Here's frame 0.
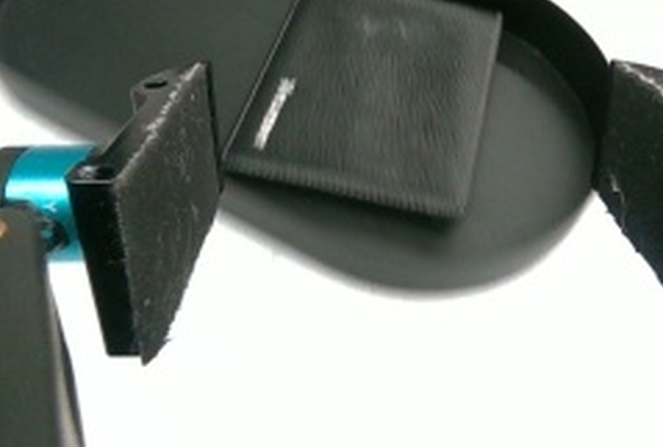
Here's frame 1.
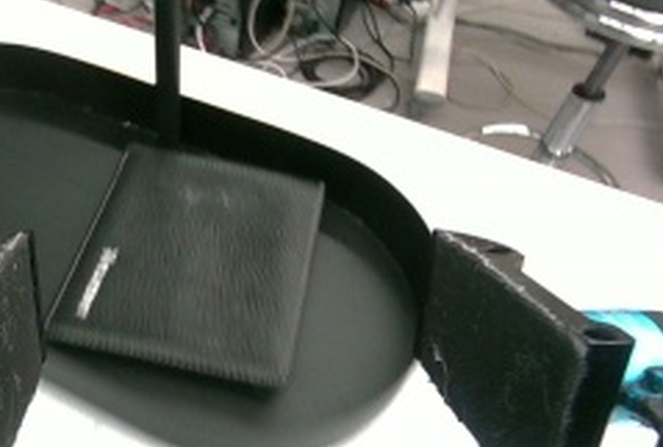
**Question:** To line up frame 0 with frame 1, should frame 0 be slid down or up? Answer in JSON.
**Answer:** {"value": "down"}

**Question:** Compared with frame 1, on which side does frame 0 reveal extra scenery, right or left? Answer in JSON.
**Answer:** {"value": "left"}

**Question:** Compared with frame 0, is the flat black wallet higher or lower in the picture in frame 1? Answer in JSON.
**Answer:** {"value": "lower"}

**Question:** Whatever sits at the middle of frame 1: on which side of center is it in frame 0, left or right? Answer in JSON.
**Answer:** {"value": "right"}

